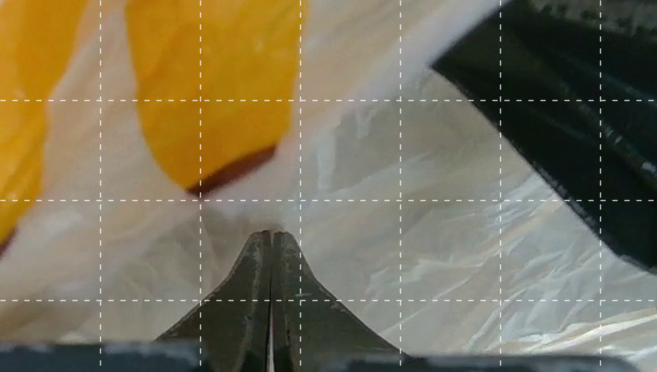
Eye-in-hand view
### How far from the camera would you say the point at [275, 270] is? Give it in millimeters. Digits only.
117

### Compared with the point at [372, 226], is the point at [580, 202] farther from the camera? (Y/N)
N.

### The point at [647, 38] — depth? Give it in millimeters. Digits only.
69

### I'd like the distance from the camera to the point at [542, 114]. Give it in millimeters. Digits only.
110

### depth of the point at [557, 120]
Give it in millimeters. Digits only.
109

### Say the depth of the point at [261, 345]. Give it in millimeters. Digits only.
77

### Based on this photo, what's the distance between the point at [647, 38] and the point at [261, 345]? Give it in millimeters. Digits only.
63

